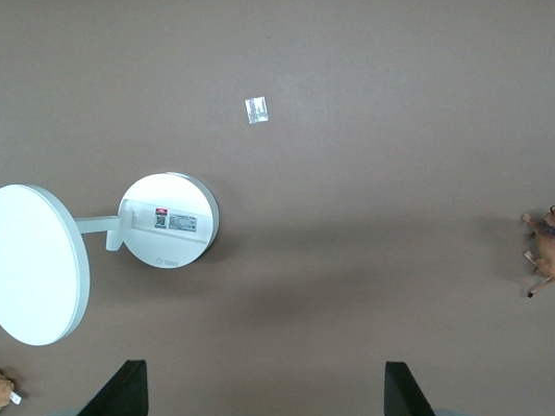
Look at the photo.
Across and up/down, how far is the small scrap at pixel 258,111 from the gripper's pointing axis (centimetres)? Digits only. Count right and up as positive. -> -3.3, 16.5
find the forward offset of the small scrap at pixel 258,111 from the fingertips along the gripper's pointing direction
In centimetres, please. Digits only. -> 35.3
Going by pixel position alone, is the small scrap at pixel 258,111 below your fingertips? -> no
